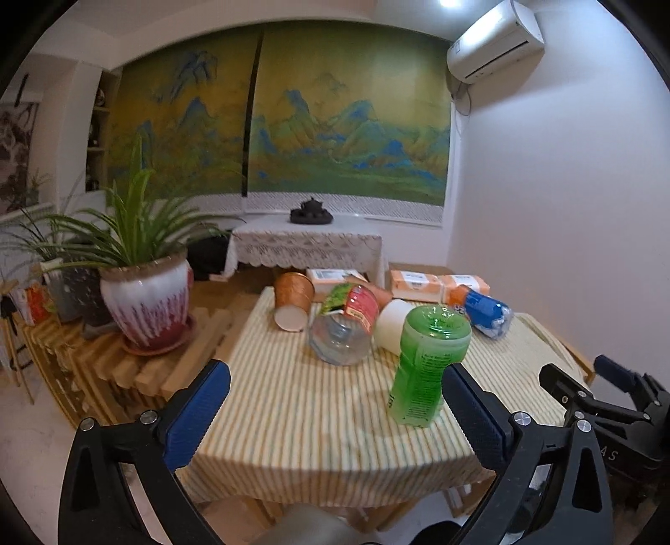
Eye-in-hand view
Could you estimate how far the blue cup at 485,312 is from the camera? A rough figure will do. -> 0.40 m.
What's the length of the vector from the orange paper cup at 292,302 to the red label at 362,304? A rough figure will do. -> 0.11 m.
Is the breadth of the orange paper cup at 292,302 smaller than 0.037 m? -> No.
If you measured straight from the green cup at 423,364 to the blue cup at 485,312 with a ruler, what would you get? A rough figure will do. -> 0.27 m.
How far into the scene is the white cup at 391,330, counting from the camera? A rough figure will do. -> 0.34 m.
